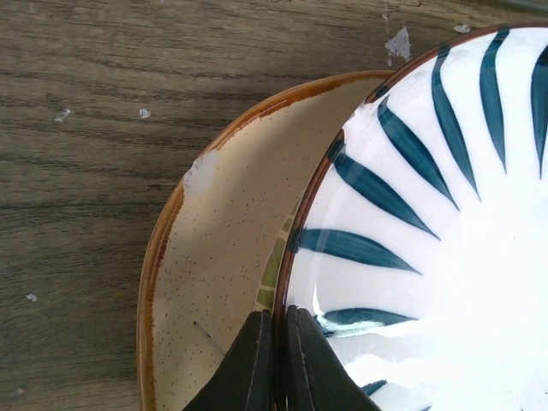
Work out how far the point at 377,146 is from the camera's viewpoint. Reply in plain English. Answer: Close to 10.6 centimeters.
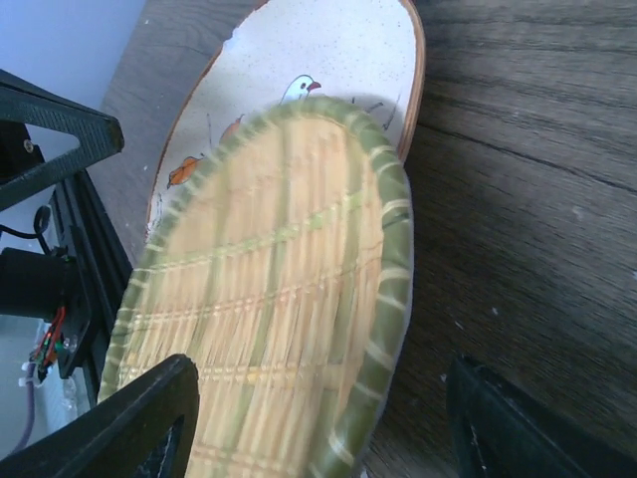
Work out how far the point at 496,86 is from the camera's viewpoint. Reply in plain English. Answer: Close to 13.9 centimeters.
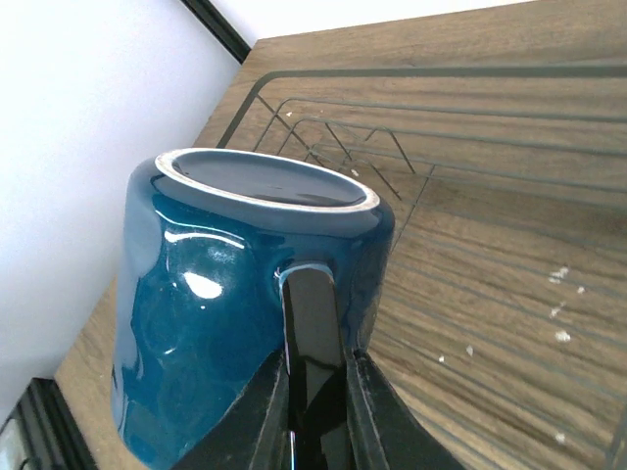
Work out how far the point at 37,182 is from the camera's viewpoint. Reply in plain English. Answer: Close to 60.8 centimeters.
